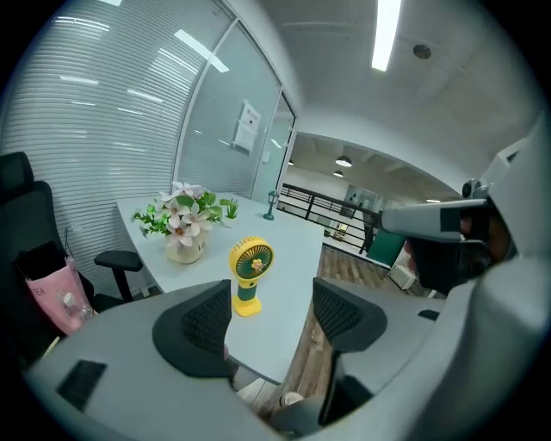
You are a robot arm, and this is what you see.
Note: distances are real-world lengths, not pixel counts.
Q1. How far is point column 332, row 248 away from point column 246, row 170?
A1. 2.29 metres

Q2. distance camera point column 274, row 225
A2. 0.75 metres

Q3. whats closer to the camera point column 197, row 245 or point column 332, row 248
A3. point column 197, row 245

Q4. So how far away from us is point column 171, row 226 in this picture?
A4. 0.21 metres

